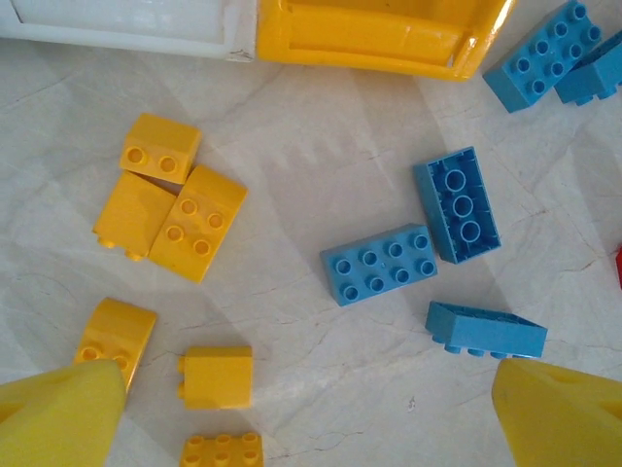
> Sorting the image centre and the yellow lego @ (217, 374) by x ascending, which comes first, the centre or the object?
the object
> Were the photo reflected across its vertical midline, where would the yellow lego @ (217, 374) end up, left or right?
right
